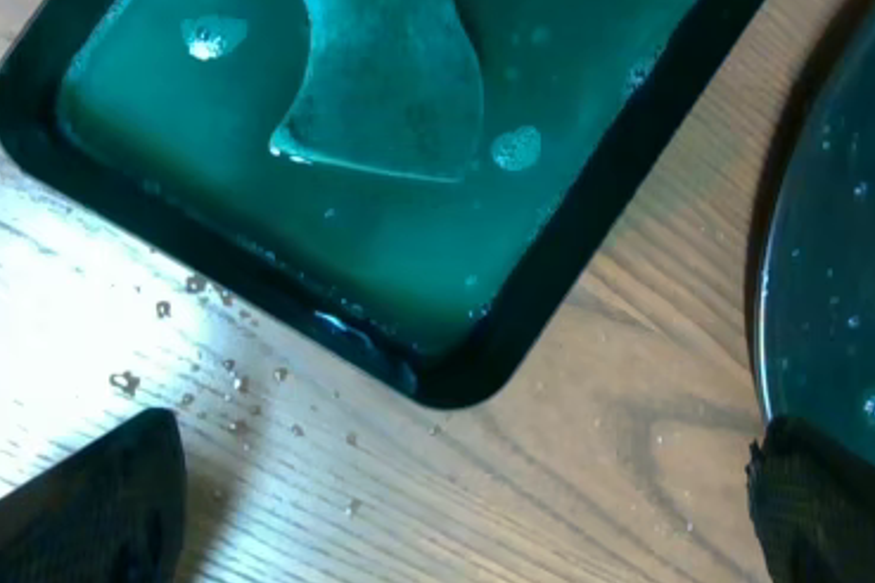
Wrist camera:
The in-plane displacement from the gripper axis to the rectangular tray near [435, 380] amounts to 13 mm to the left and 124 mm down.
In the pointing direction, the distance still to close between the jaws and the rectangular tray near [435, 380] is 158 mm.
